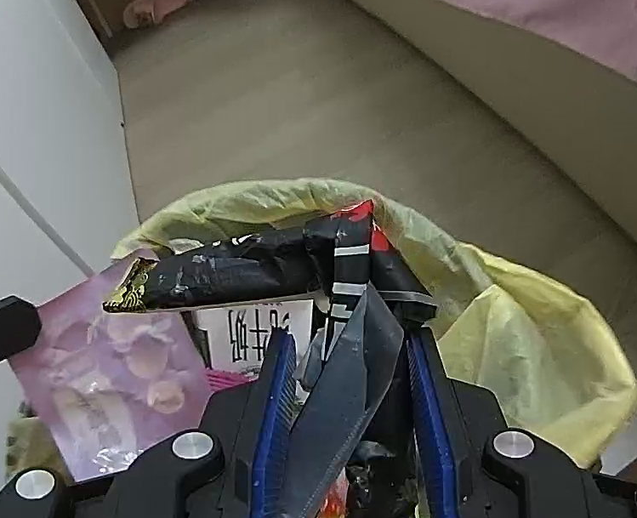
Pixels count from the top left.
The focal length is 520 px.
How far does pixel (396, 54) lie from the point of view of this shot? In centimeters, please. 110.2
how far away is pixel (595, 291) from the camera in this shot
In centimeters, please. 66.2
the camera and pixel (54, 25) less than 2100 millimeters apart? Yep.
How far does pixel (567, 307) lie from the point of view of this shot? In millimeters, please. 166
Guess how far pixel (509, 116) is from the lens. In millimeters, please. 816
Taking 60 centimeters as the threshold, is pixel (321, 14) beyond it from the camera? Yep.
